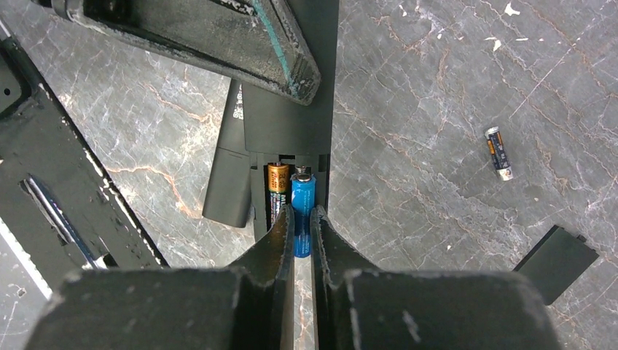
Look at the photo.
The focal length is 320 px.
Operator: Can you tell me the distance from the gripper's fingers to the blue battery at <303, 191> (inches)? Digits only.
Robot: 0.7
